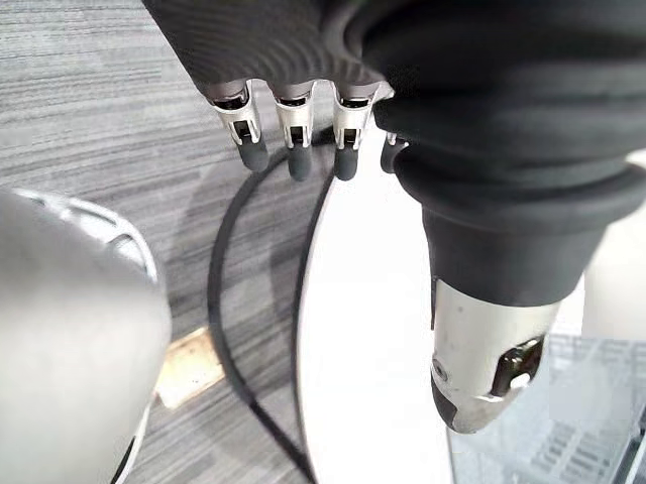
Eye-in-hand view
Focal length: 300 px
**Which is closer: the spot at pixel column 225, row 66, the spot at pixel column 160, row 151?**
the spot at pixel column 225, row 66

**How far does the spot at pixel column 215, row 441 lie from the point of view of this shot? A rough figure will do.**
0.58 m

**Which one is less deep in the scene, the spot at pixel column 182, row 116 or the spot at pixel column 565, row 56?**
the spot at pixel column 565, row 56

